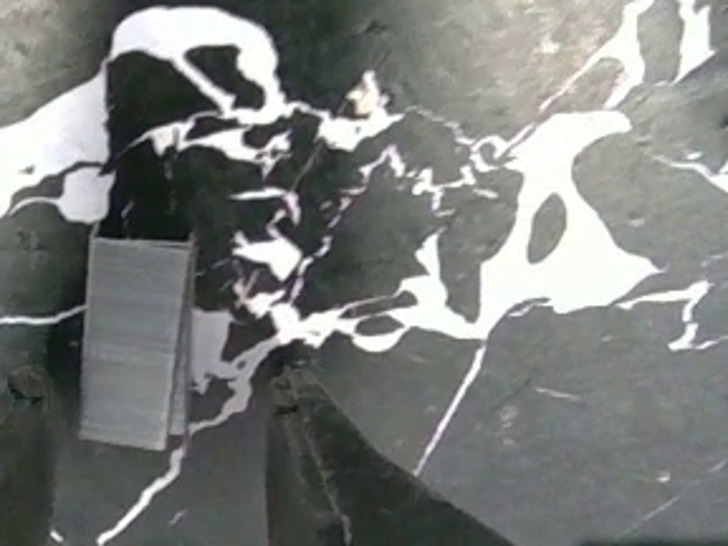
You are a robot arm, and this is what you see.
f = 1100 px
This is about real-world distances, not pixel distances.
Between point (413,125) and point (382,319), what's the distance? -> About 28 mm
From where the camera stands, is point (413,125) or point (600,504) closer? -> Point (413,125)
Please tell me the depth of point (471,18) as seen from the camera. -> About 132 mm
